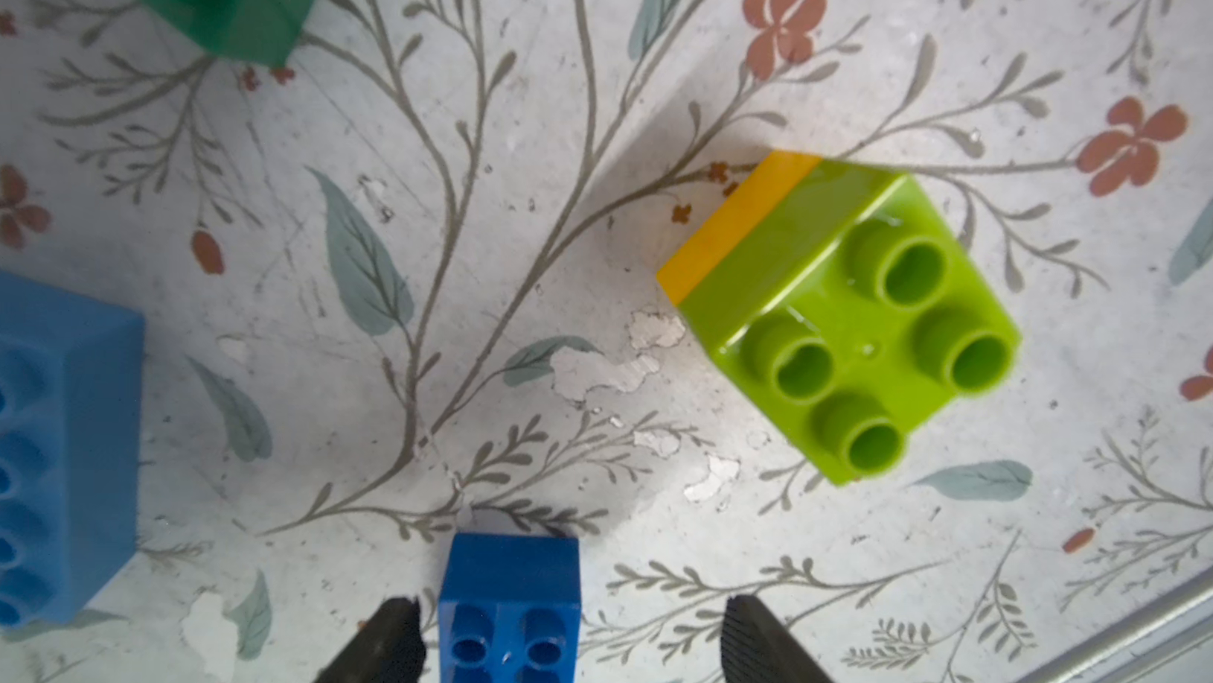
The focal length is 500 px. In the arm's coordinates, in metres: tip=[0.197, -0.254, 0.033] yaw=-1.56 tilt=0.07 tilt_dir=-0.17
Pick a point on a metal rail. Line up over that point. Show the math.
Metal rail: at (1142, 672)
Spot straight below the gripper: (583, 527)
Offset right in the picture ≈ 0.155 m
Offset up in the picture ≈ -0.052 m
Picture right, in the arm's axes = (cos(yaw), sin(yaw)) = (cos(-1.56), sin(-1.56)) = (0.011, -1.000)
Picture up, in the arm's axes = (-sin(yaw), cos(yaw)) = (1.000, 0.011)
Move = offset right × picture right + offset up × picture up = 0.155 × (0.011, -1.000) + (-0.052) × (1.000, 0.011) = (-0.050, -0.156) m
Target = tip + move = (0.197, -0.254) + (-0.050, -0.156) = (0.147, -0.410) m
Length of the move = √((-0.050)² + (-0.156)²) = 0.164 m
Lined up to begin with (within 0.02 m)? 0.164 ≥ 0.02, so no
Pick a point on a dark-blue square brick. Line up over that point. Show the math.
Dark-blue square brick: at (510, 626)
Spot straight below the gripper: (583, 527)
Offset right in the picture ≈ -0.016 m
Offset up in the picture ≈ -0.011 m
Picture right, in the arm's axes = (cos(yaw), sin(yaw)) = (cos(-1.56), sin(-1.56)) = (0.011, -1.000)
Picture up, in the arm's axes = (-sin(yaw), cos(yaw)) = (1.000, 0.011)
Move = offset right × picture right + offset up × picture up = -0.016 × (0.011, -1.000) + (-0.011) × (1.000, 0.011) = (-0.011, 0.016) m
Target = tip + move = (0.197, -0.254) + (-0.011, 0.016) = (0.186, -0.238) m
Length of the move = √((-0.011)² + 0.016²) = 0.019 m
Lined up to begin with (within 0.02 m)? 0.019 < 0.02, so yes
